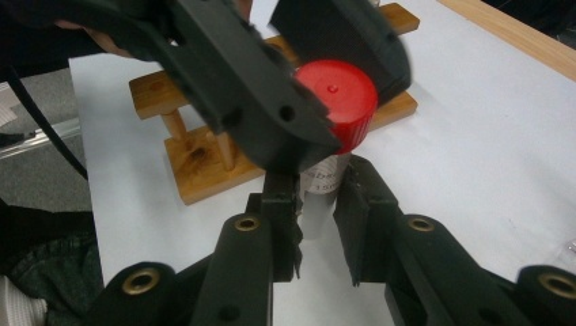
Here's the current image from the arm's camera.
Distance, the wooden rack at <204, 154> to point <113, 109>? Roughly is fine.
approximately 0.14 m

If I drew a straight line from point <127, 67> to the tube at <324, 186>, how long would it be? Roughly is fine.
approximately 0.37 m

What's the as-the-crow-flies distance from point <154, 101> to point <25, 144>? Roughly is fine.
approximately 1.34 m

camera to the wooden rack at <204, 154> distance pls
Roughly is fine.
approximately 0.26 m

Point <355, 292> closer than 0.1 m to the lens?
no

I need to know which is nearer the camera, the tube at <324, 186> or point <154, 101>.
the tube at <324, 186>

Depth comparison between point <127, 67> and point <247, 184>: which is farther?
point <127, 67>

